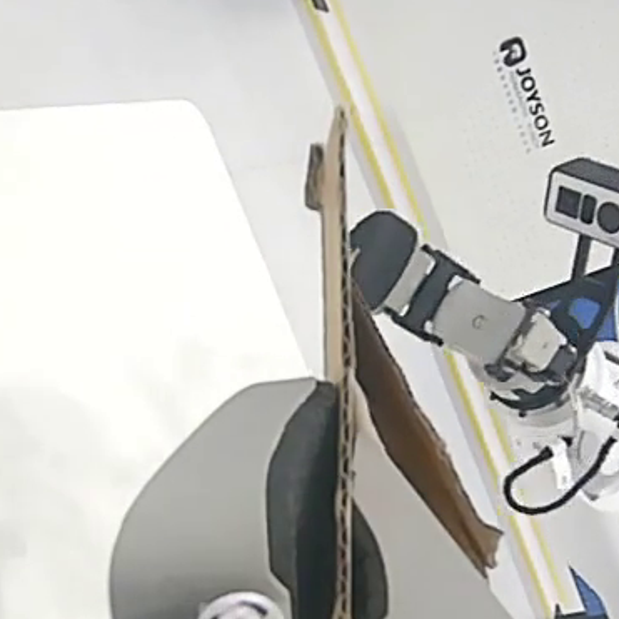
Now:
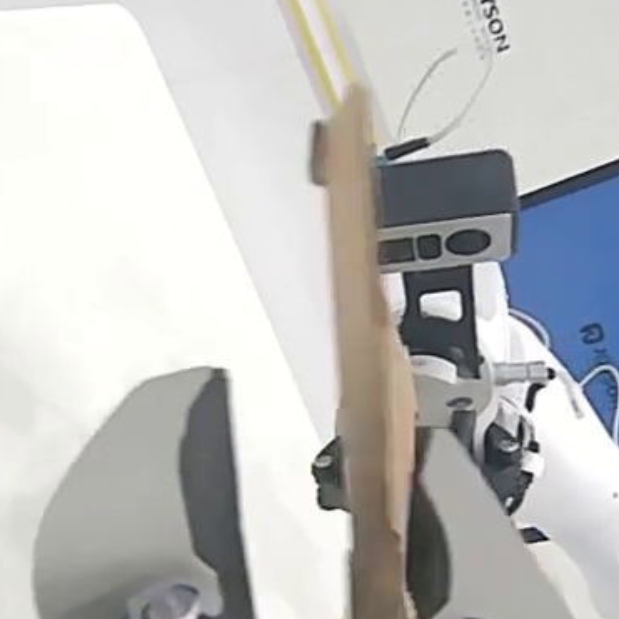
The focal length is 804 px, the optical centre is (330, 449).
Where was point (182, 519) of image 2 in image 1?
moved
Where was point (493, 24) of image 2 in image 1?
[538, 120]
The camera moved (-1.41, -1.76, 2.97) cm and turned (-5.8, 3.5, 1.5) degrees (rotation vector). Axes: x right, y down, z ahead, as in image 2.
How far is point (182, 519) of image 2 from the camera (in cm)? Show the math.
Match in image 1: it moved, so can't triangulate
Depth by eye ~ 10.3 cm
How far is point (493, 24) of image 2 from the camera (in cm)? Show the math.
Match in image 1: (538, 120)
Lens distortion: too large to triangulate
Depth by eye ~ 280.7 cm
